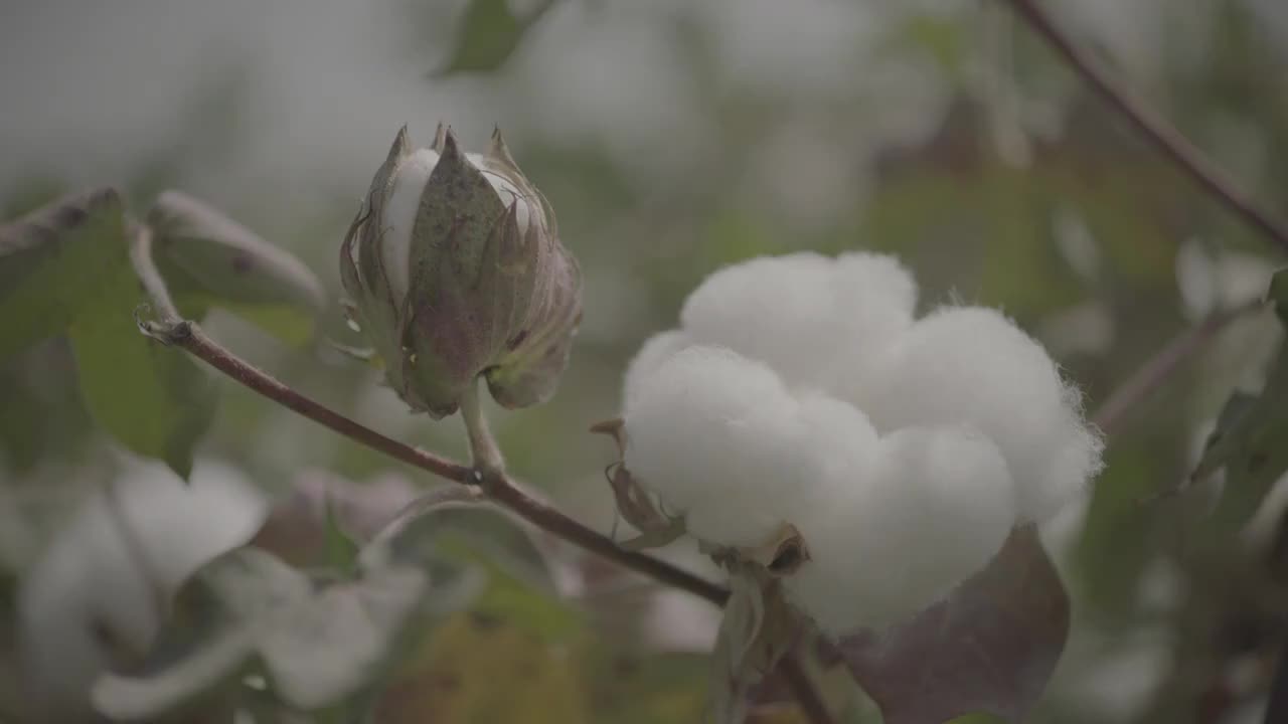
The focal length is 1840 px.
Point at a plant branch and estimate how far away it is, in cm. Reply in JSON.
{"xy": [424, 459], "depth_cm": 28.4}
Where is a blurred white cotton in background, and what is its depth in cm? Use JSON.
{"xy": [114, 577], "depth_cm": 38.5}
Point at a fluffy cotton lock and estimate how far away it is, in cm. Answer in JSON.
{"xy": [851, 431], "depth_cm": 27.1}
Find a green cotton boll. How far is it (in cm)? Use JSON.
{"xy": [461, 276], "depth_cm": 27.1}
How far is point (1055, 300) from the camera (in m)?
0.45
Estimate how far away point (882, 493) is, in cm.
26.7
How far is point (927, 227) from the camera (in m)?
0.50
